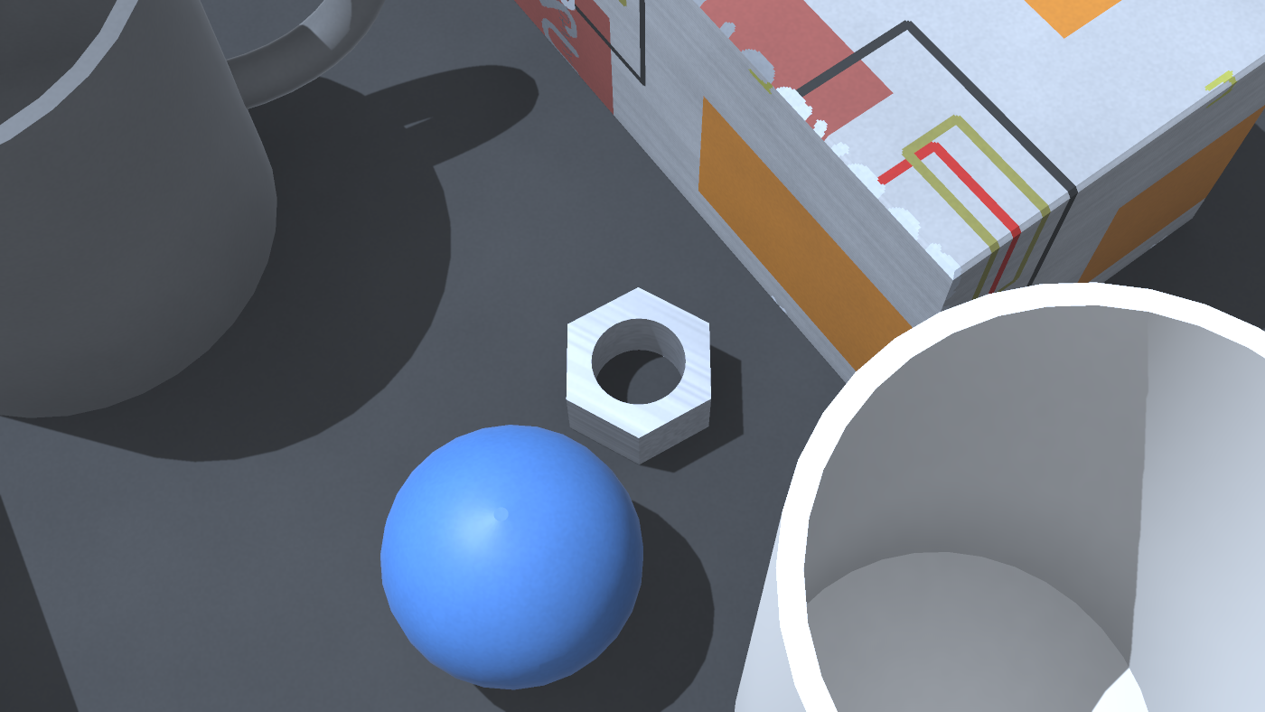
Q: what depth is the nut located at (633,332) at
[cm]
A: I'd estimate 27.9 centimeters.
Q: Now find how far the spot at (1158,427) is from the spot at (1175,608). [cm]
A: Somewhere around 4.5 centimeters.
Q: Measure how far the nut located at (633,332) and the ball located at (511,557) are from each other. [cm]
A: roughly 6.6 centimeters
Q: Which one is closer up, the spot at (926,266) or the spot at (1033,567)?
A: I'd say the spot at (926,266).
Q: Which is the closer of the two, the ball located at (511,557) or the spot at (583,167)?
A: I'd say the ball located at (511,557).
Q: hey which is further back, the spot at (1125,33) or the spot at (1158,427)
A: The spot at (1125,33), by depth.
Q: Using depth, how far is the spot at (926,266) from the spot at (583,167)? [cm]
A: That's roughly 9.7 centimeters.
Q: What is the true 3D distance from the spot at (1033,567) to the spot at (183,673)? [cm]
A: approx 14.8 centimeters
